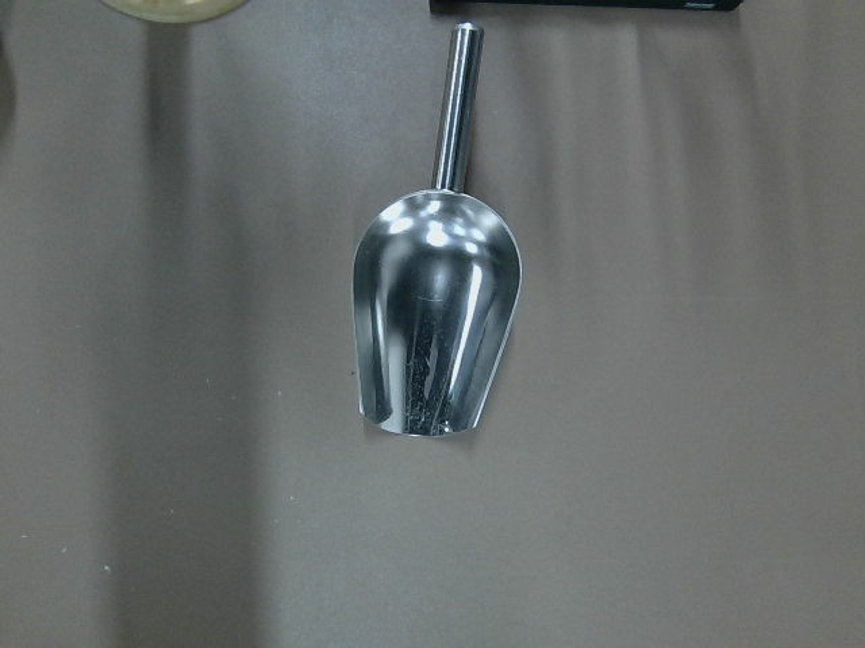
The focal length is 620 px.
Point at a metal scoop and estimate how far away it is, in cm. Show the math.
Pixel: (437, 259)
Edge pixels: (368, 229), (507, 229)
Span in the image = 507 - 368 = 139 px
Physical span ≈ 7.8 cm
Depth = focal length × physical span / span in the image = 620 × 7.8 / 139 = 34.8 cm
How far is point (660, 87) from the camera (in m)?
0.415
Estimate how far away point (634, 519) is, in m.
0.397
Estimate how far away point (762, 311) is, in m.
0.413
